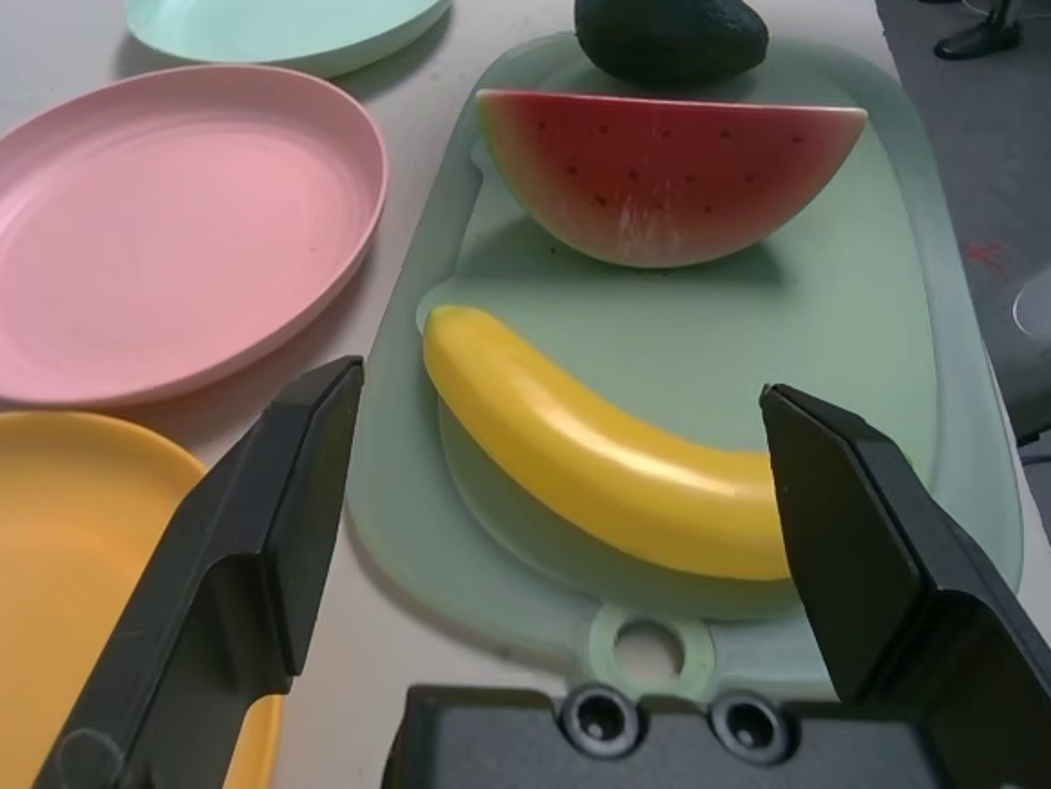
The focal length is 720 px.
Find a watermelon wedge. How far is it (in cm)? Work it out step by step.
Pixel: (637, 181)
Edges: (501, 174), (817, 192)
Size in pixels = sqrt((817 - 501)^2 + (192 - 174)^2) = 317 px
Physical size: about 11.3 cm
Depth = focal length * physical size / size in pixels = 720 * 11.3 / 317 = 25.7 cm
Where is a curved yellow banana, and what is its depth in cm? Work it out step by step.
Pixel: (690, 507)
Edges: (571, 521), (625, 412)
Size in pixels = sqrt((625 - 571)^2 + (521 - 412)^2) = 122 px
Physical size: about 3.6 cm
Depth = focal length * physical size / size in pixels = 720 * 3.6 / 122 = 21.2 cm
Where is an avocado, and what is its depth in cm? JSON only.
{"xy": [657, 24], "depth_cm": 32.7}
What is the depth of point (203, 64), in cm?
35.8
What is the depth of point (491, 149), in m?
0.26
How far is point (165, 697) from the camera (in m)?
0.07
